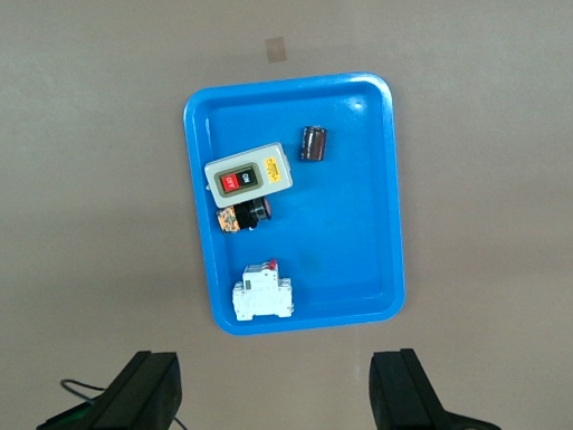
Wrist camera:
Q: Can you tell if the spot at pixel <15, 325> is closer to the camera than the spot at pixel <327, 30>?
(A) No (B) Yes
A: A
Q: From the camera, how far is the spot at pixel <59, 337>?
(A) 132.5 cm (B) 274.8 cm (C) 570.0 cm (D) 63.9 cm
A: D
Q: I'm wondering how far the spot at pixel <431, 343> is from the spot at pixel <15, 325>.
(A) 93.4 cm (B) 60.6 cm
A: B
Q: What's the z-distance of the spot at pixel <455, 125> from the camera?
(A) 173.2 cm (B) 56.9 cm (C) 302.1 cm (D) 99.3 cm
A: B
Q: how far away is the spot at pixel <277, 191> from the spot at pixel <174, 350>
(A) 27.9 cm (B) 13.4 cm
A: A
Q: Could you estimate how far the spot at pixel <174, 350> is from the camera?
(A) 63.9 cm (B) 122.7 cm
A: A
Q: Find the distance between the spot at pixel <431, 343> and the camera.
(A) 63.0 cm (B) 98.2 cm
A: A
